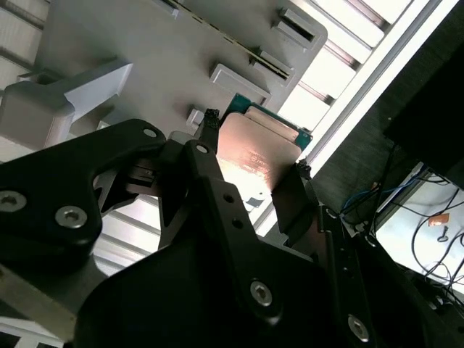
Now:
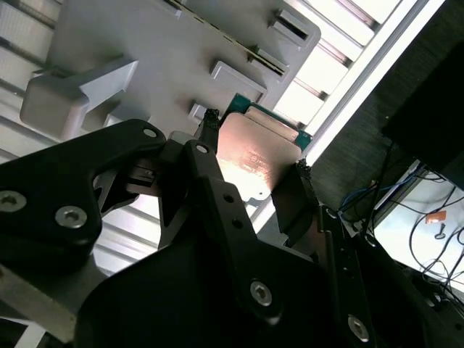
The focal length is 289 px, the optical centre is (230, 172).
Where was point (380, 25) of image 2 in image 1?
[391, 25]
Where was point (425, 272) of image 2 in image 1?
[427, 275]
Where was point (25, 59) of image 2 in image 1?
[12, 61]
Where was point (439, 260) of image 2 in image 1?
[442, 263]
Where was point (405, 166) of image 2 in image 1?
[408, 168]
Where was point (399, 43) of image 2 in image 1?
[411, 45]
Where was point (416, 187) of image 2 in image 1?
[419, 189]
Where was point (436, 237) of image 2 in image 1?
[438, 240]
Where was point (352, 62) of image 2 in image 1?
[360, 65]
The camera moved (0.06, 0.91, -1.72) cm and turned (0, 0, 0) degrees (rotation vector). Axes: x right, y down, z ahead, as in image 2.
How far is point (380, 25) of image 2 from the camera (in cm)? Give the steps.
Same point in image 1: (391, 25)
Lens distortion: small
With the camera's turn undone = (391, 25) rotated by (0, 0, 0) degrees = (391, 25)
Shift in x = 391 − 380 = 11 px
Pixels from centre = 391 − 230 = 161 px
Depth = (focal length × move right − pixels from centre × move ahead) ÷ shift = (289 × 0.06 − 161 × (-1.72)) ÷ 11 = (17.34 − (-276.92)) ÷ 11 = 294.26 ÷ 11 = 26.8 cm
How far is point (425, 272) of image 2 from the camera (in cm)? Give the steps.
Same point in image 1: (427, 275)
Lens distortion: small
With the camera's turn undone = (427, 275) rotated by (0, 0, 0) degrees = (427, 275)
Shift in y = 275 − 272 = 3 px, too small to triangulate
Depth by eye ≈ 146.6 cm
